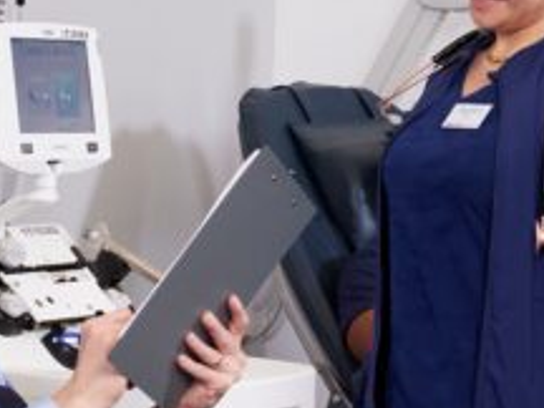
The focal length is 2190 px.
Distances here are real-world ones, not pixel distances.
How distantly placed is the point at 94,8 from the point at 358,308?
933 millimetres

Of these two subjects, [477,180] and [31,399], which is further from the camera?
[31,399]

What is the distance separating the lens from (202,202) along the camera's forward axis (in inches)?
170

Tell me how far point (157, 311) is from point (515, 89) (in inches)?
19.8

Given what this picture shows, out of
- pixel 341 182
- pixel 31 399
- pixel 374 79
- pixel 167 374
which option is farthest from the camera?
pixel 374 79

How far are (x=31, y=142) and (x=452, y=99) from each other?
0.96m

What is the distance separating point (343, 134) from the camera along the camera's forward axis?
11.9 ft

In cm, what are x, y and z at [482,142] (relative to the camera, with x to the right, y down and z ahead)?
(23, -7, 241)

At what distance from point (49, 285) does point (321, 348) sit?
1.51ft

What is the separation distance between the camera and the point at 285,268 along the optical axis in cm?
343

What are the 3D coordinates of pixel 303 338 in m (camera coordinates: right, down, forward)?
(0.05, 0.21, 3.44)

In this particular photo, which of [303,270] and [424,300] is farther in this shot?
[303,270]

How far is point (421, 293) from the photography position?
96.7 inches

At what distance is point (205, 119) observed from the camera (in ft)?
14.2

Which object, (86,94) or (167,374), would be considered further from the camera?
(86,94)

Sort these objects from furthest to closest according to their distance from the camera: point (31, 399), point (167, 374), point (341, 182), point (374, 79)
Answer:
1. point (374, 79)
2. point (341, 182)
3. point (31, 399)
4. point (167, 374)

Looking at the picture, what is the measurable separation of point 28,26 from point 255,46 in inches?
48.6

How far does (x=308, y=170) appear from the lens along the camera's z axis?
11.7ft

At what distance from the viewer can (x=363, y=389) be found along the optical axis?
8.51 feet

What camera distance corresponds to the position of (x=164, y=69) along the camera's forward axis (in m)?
4.17

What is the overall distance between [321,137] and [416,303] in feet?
3.75

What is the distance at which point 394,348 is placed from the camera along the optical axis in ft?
8.21

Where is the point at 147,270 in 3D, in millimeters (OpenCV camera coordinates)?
(-191, 102, 3355)
